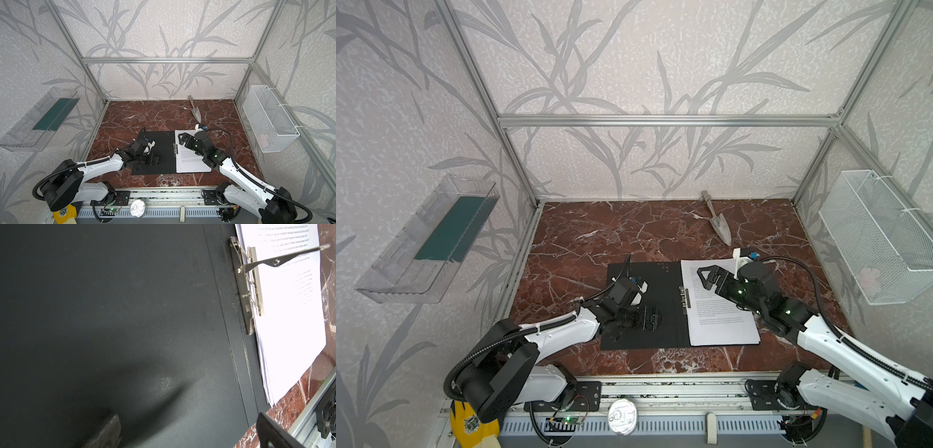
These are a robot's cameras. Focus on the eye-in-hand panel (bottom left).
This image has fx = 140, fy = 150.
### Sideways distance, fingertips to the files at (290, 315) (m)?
0.158 right

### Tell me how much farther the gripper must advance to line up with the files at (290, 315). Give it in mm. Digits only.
141

